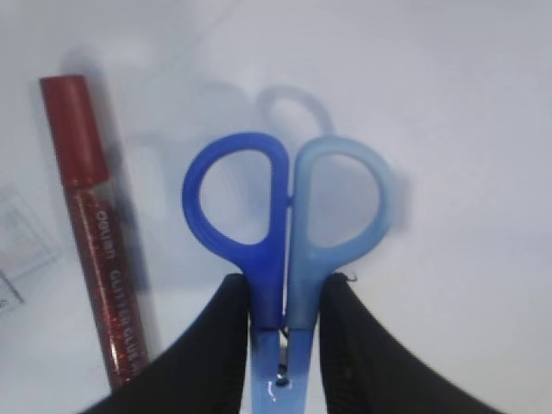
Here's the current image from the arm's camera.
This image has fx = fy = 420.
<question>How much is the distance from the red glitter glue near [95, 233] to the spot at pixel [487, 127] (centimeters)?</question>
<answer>13.4</answer>
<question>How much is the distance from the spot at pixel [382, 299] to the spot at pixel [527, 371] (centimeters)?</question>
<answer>6.6</answer>
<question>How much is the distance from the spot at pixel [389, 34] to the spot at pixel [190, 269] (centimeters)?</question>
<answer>10.4</answer>
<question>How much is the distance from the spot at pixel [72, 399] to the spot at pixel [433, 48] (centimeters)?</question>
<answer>18.3</answer>
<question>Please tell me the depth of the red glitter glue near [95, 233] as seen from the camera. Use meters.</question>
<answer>0.140</answer>
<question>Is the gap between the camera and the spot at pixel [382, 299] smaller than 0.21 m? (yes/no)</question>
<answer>Yes.</answer>
